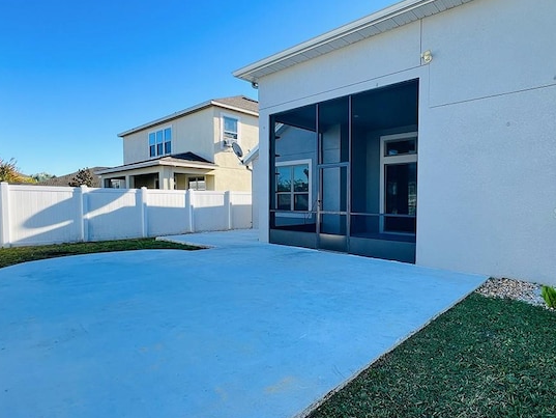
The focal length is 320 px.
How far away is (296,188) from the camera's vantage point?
12797 millimetres

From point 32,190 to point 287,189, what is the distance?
852 cm

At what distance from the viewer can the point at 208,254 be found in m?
8.14

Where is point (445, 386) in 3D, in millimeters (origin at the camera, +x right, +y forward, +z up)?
(1275, 2410, -1343)

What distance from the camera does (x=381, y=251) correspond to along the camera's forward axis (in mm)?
7709

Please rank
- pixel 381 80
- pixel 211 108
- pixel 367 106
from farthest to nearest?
pixel 211 108, pixel 367 106, pixel 381 80

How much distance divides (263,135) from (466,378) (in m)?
8.84

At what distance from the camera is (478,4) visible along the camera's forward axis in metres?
6.03

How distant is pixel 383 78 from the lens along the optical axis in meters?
7.41

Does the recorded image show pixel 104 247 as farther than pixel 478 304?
Yes

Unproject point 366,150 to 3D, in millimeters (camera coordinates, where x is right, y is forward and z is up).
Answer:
(3170, 11556, 2087)

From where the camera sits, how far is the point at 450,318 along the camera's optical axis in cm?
383

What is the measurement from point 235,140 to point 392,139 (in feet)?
30.7

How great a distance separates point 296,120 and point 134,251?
6.37 m

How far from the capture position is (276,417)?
2033mm

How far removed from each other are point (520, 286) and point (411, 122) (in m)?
6.44

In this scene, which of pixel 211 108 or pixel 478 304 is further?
pixel 211 108

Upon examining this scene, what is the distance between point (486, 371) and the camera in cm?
261

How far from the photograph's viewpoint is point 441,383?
8.04ft

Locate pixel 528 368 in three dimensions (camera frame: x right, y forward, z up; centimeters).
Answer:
(211, 266, -134)

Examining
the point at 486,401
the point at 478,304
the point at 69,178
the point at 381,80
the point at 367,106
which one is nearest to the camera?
the point at 486,401

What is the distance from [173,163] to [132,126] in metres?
8.71
